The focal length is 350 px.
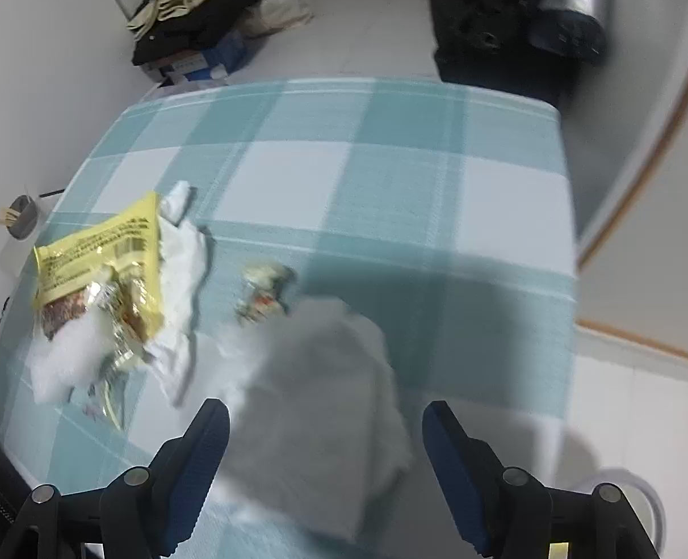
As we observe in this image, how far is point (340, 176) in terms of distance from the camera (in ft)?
0.67

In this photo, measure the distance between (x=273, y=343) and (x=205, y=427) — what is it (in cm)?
6.9

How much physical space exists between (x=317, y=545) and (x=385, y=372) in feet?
0.28

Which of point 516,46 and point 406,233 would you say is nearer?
point 406,233

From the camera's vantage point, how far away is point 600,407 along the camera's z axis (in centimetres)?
47.4

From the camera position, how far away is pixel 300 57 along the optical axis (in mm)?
1098

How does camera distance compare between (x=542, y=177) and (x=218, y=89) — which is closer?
(x=542, y=177)

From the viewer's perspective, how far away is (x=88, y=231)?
203 millimetres

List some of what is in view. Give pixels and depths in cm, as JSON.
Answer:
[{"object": "yellow wrapper", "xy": [103, 256], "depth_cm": 19.1}]

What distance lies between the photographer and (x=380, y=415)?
13.9cm

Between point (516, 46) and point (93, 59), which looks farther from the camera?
point (93, 59)

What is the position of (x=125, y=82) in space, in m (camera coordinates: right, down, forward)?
(-0.776, -0.751, 0.944)

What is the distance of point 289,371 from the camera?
149 millimetres

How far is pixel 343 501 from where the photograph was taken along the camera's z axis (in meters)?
0.13

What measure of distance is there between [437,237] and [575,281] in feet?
0.26

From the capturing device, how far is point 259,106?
0.25 m

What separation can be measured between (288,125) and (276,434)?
204mm

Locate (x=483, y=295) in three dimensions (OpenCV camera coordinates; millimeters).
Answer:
(67, 7, 158)
